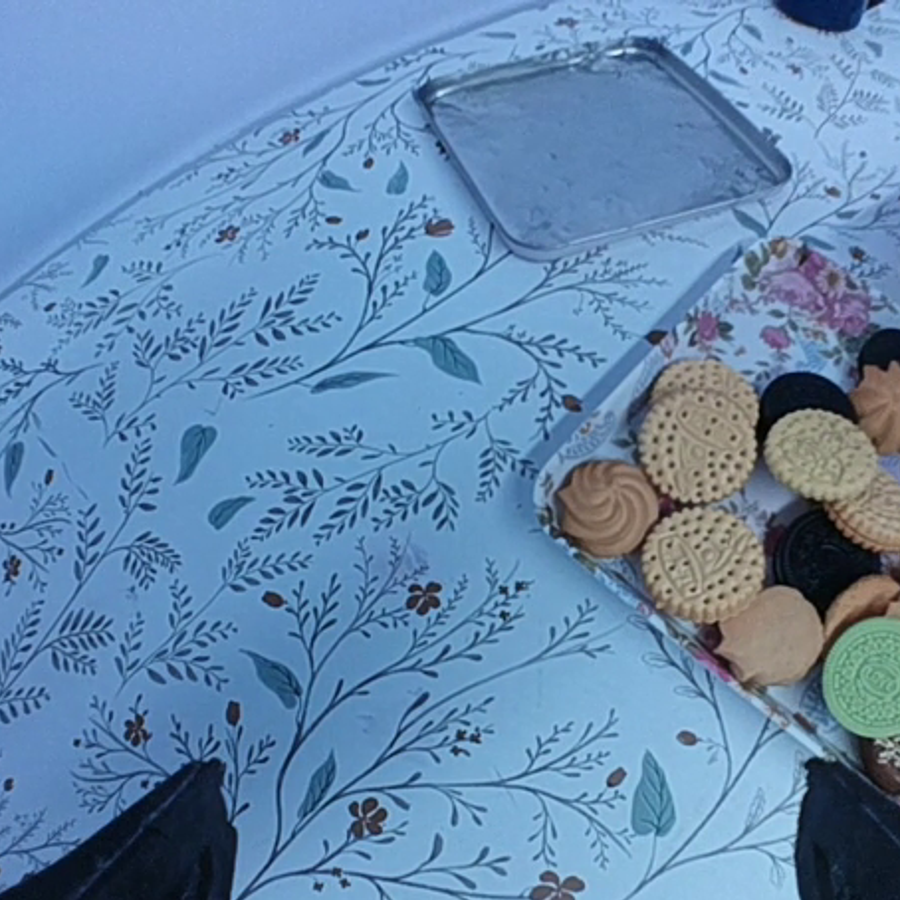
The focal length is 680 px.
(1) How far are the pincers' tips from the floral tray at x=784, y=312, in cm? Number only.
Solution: 29.4
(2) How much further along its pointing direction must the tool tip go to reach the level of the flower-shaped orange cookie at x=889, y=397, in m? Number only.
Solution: 0.197
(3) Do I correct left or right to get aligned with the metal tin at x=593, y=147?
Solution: right
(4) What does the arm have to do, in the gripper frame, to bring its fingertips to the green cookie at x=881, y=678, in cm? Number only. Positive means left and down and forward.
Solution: [-13.2, 7.2, 9.5]
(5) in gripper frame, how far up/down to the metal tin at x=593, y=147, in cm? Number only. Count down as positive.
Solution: -10.0
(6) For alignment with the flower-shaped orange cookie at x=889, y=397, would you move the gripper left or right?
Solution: right
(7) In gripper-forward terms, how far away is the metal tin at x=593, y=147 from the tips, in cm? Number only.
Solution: 36.1
